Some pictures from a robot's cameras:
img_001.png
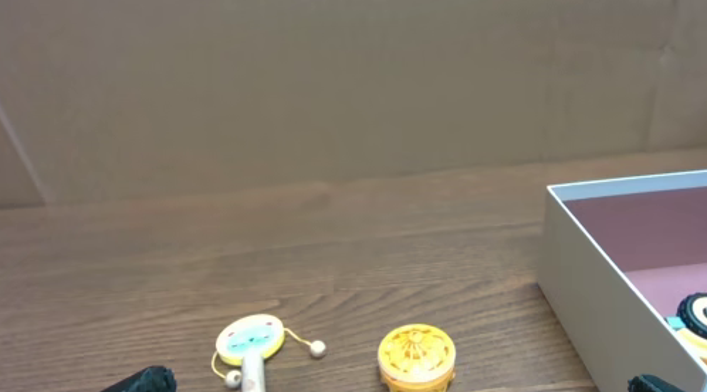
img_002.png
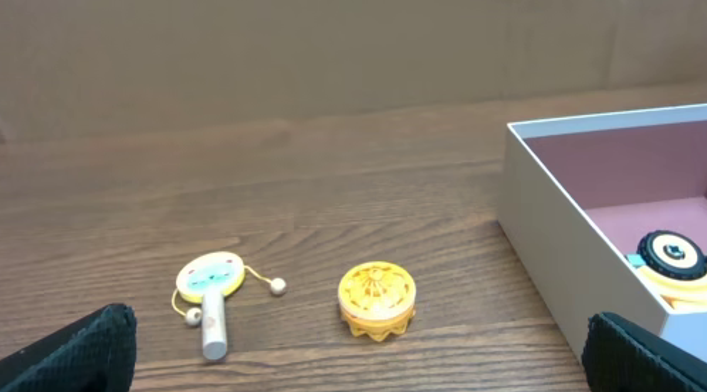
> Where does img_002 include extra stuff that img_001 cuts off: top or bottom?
bottom
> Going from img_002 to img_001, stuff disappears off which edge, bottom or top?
bottom
